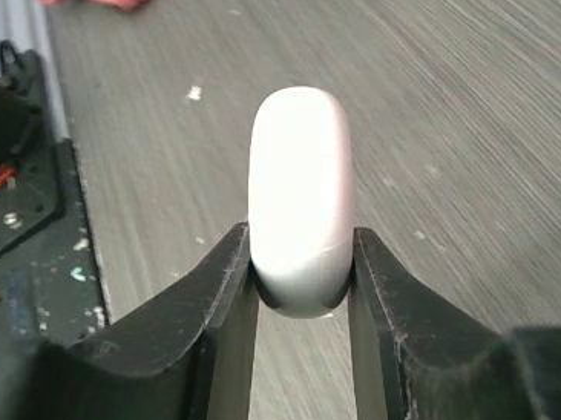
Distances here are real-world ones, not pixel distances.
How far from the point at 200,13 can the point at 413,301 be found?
1.281ft

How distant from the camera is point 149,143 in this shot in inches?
15.87

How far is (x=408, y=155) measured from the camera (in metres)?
0.298

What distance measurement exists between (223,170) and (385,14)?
0.134m

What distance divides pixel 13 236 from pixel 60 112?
11.0 centimetres

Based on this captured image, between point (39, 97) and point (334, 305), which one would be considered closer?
point (334, 305)

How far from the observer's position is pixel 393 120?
12.30 inches

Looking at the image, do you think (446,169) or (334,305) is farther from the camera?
(446,169)

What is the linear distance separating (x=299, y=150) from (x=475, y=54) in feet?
0.714

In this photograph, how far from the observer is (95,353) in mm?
74

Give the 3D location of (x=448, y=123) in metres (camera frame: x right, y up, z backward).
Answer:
(0.084, 0.043, -0.294)

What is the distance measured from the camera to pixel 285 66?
370mm

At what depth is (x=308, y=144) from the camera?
12.3 cm

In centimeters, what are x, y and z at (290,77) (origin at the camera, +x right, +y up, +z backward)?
(0.6, 8.1, -36.4)

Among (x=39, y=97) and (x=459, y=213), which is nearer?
(x=459, y=213)

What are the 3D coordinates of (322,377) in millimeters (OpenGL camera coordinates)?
(19, -74, -272)

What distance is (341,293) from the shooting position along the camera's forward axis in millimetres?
120

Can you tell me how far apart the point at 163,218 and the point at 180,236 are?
0.021 meters

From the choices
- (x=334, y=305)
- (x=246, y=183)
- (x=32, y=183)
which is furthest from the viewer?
(x=32, y=183)

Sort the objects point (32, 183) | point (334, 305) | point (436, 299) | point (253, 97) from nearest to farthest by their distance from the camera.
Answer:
point (436, 299)
point (334, 305)
point (253, 97)
point (32, 183)

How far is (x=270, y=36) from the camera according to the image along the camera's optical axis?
391 millimetres

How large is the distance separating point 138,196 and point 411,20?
0.651 ft

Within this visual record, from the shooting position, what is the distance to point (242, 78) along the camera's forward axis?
38.5cm
